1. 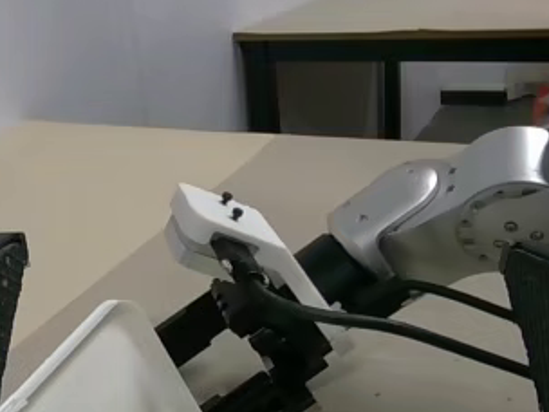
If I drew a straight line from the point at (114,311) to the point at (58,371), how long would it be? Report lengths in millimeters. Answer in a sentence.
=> Going straight from the point at (114,311) to the point at (58,371) covers 37 millimeters.
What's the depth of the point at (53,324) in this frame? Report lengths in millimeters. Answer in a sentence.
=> From the lens, the point at (53,324) is about 456 millimeters away.
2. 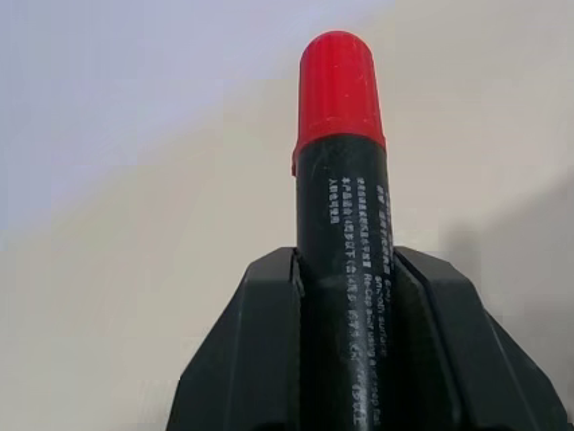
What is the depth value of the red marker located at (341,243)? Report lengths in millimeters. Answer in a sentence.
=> Measured from the camera, the red marker located at (341,243) is 86 millimeters away.
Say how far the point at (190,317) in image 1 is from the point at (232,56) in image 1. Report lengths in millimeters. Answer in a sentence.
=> The vector from the point at (190,317) in image 1 to the point at (232,56) in image 1 has a length of 992 millimeters.
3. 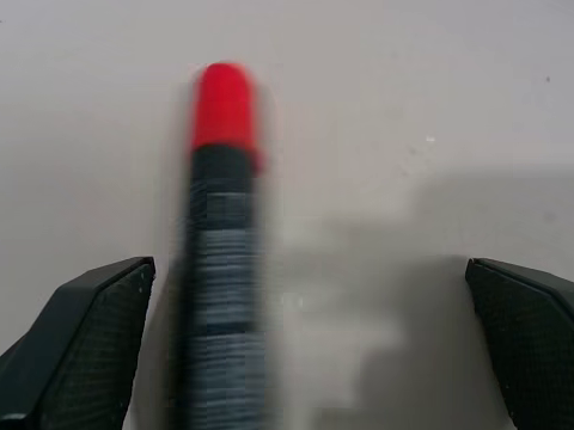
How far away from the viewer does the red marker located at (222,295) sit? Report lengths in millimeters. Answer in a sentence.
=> Relative to the camera, the red marker located at (222,295) sits at a depth of 88 millimeters.
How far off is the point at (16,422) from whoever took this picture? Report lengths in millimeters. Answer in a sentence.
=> The picture puts the point at (16,422) at a depth of 54 millimeters.
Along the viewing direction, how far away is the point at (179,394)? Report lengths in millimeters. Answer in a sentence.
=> Looking through the camera, the point at (179,394) is about 80 millimeters away.
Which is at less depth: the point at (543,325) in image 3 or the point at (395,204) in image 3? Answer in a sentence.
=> Depth-wise, of the point at (543,325) in image 3 and the point at (395,204) in image 3, the nearer is the point at (543,325) in image 3.
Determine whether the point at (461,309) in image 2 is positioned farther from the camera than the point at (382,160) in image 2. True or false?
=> false
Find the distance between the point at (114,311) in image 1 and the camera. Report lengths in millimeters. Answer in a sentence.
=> Looking through the camera, the point at (114,311) in image 1 is about 282 millimeters away.
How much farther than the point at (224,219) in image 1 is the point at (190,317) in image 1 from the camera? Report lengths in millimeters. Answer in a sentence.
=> The range offset of the point at (190,317) in image 1 beyond the point at (224,219) in image 1 is 59 millimeters.
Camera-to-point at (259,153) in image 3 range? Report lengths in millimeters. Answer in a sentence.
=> The range from the camera to the point at (259,153) in image 3 is 112 millimeters.
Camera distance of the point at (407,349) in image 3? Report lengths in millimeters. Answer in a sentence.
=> The point at (407,349) in image 3 sits 95 millimeters from the camera.
